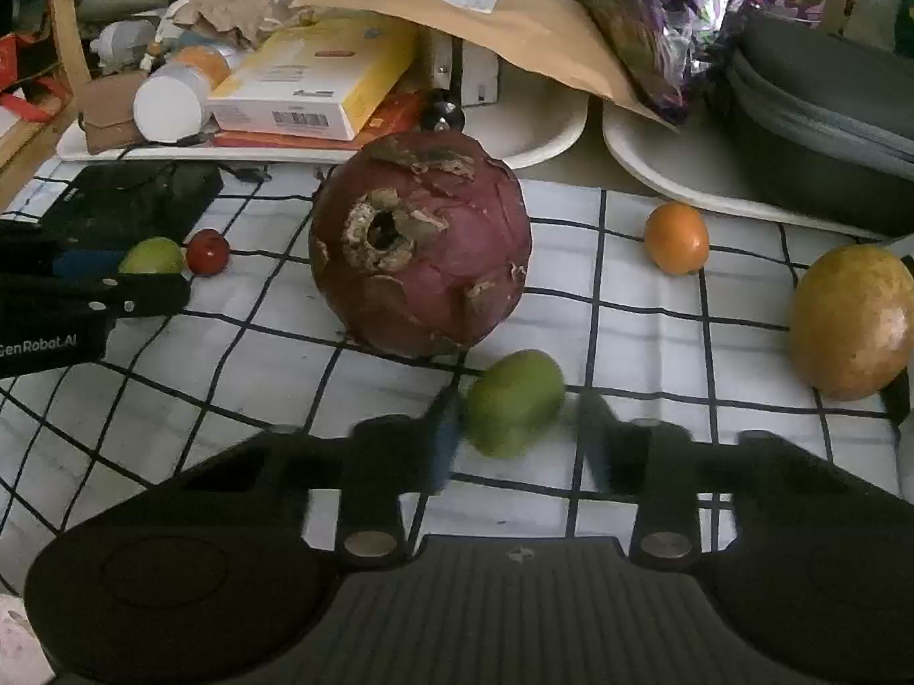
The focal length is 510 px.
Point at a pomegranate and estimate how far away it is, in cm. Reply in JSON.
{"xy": [419, 233], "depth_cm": 13.4}
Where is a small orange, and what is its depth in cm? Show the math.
Pixel: (678, 237)
Opposite edges: (677, 202), (677, 274)
Size in pixels = 274 - 202 = 72 px
True size ≈ 3.0 cm
Depth = focal length × true size / size in pixels = 510 × 3.0 / 72 = 21.2 cm
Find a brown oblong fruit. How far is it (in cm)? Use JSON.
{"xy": [853, 337], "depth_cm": 14.6}
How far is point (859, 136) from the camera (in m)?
0.17
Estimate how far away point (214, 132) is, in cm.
26.4
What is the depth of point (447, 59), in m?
0.28
